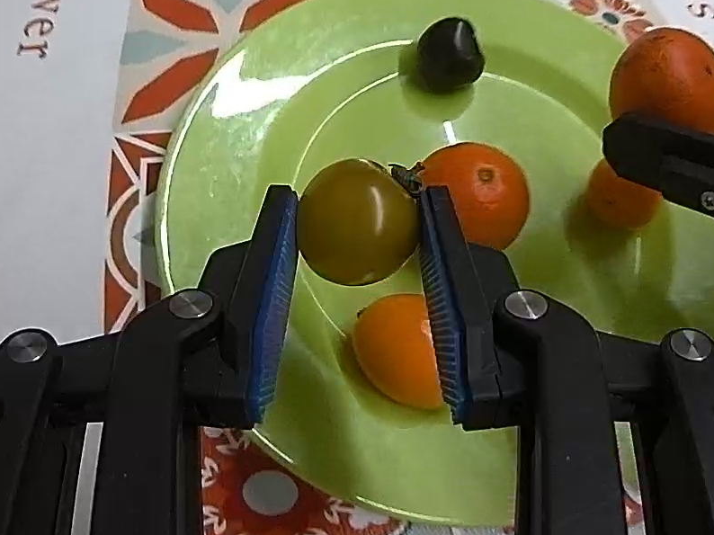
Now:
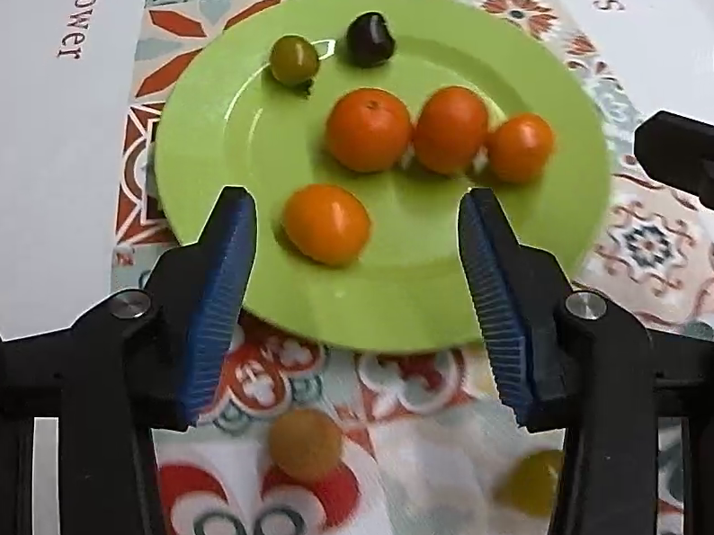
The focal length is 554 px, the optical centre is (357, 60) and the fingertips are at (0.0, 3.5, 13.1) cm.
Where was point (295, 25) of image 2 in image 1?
[346, 29]
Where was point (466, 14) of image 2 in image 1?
[556, 18]
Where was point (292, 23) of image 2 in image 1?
[342, 26]
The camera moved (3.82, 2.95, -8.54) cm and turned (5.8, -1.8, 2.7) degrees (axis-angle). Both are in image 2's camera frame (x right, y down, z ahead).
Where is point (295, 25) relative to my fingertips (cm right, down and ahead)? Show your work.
In image 1: (346, 29)
Lens distortion: small
Without the rotation = (346, 29) rotated by (-5.8, 1.8, -2.7) degrees = (363, 85)
Shift in x = 363 − 295 = 68 px
Pixels from centre = 363 − 357 = 6 px
Depth = (focal length × move right − pixels from centre × move ahead) ÷ shift = (554 × 3.82 − 6 × (-8.54)) ÷ 68 = (2116.28 − (-51.24)) ÷ 68 = 2167.52 ÷ 68 = 31.9 cm
Right of the camera = (x − centre x) × depth ÷ focal length = (295 − 357) × 31.9 ÷ 554 = -3.6 cm
Down from the camera = (y − centre y) × depth ÷ focal length = (25 − 60) × 31.9 ÷ 554 = -2.0 cm
From the fingertips = (right, down, depth) − fingertips = (-3.6, -2.0, 31.9) − (0.0, 3.5, 13.1) = (-3.6, -5.5, 18.8) cm
Would closing now pinch that exact spot? no
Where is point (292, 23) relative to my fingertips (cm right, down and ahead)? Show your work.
In image 1: (342, 26)
Lens distortion: small
Without the rotation = (342, 26) rotated by (-5.8, 1.8, -2.7) degrees = (359, 82)
Shift in x = 359 − 292 = 67 px
Pixels from centre = 359 − 357 = 2 px
Depth = (focal length × move right − pixels from centre × move ahead) ÷ shift = (554 × 3.82 − 2 × (-8.54)) ÷ 67 = (2116.28 − (-17.08)) ÷ 67 = 2133.36 ÷ 67 = 31.8 cm
Right of the camera = (x − centre x) × depth ÷ focal length = (292 − 357) × 31.8 ÷ 554 = -3.7 cm
Down from the camera = (y − centre y) × depth ÷ focal length = (23 − 60) × 31.8 ÷ 554 = -2.1 cm
From the fingertips = (right, down, depth) − fingertips = (-3.7, -2.1, 31.8) − (0.0, 3.5, 13.1) = (-3.7, -5.6, 18.7) cm
Would closing now pinch that exact spot? no
